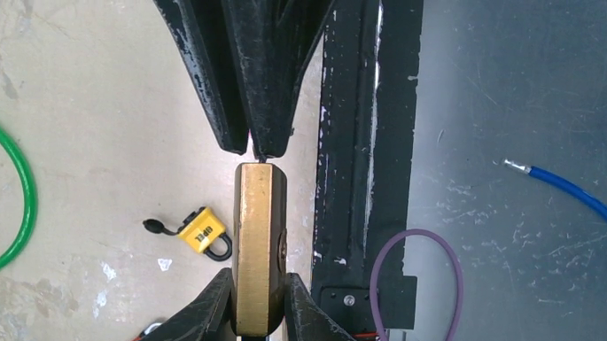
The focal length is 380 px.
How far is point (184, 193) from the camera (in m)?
0.460
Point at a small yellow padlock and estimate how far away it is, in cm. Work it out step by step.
Position in the image: (201, 229)
Endpoints: (185, 241), (200, 207)
Span in the image = √((200 − 185)² + (241 − 207)²) = 37 px
Physical span ≈ 4.3 cm
Depth = focal length × physical span ÷ span in the image = 380 × 4.3 ÷ 37 = 44.2 cm
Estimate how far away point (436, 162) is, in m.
0.452
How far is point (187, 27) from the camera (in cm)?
9.8
